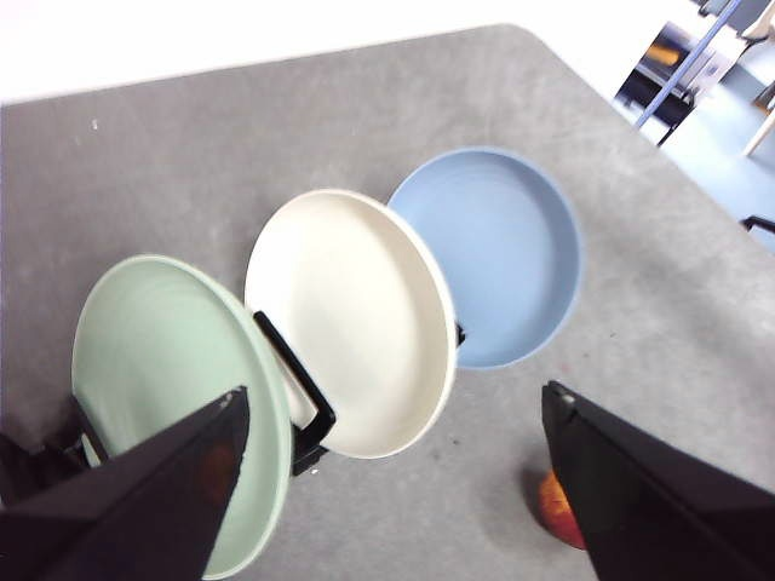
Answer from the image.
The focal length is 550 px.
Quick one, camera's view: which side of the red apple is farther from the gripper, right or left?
Right
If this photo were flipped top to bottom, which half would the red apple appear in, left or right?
Right
